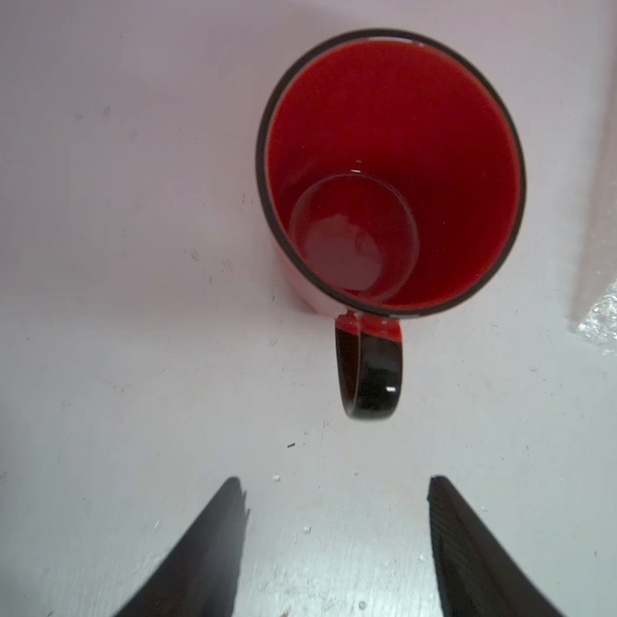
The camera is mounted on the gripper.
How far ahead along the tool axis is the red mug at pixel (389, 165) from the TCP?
12.5 cm.

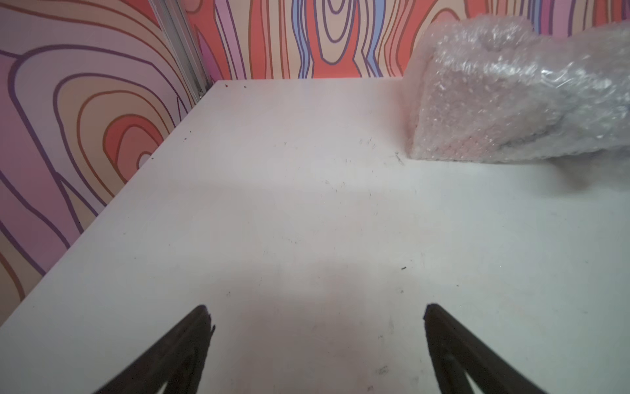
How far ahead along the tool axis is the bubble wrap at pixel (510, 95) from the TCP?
11.7 cm.

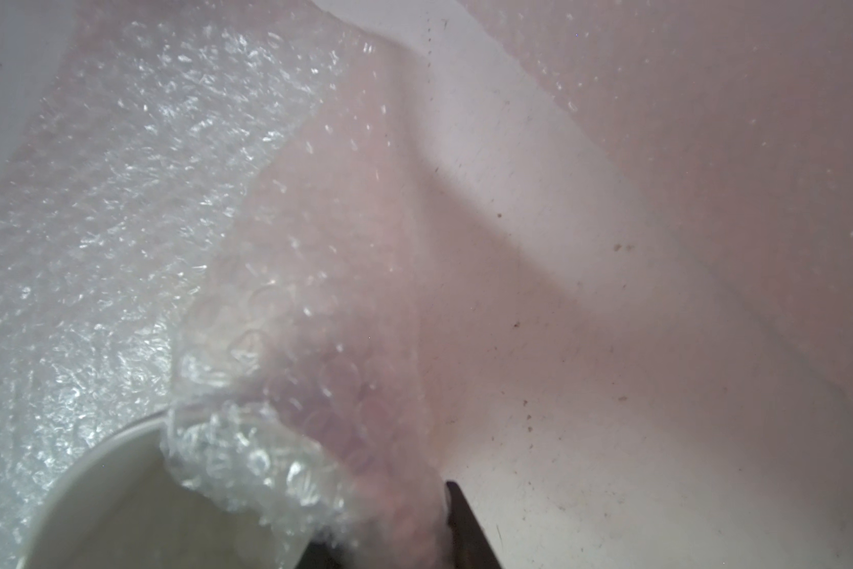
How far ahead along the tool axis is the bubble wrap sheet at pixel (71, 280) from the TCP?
8.1 cm.

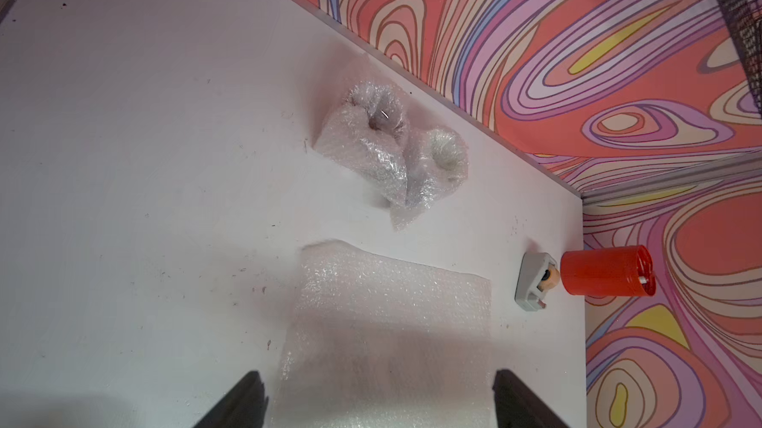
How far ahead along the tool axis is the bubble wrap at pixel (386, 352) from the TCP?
24.5 cm.

